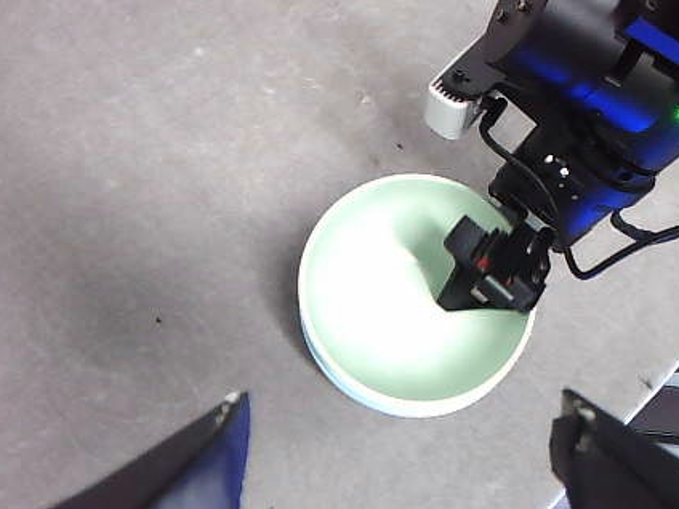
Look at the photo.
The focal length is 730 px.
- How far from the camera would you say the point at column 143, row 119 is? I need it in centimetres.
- Depth: 54.6 cm.
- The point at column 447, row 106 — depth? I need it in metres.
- Maybe 0.379 m.
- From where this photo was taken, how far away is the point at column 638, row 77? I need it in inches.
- I'd estimate 12.1 in.
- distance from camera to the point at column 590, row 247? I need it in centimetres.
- About 53.3 cm.
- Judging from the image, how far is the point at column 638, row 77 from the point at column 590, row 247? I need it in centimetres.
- I'd say 24.4 cm.
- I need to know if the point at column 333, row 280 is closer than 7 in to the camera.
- no
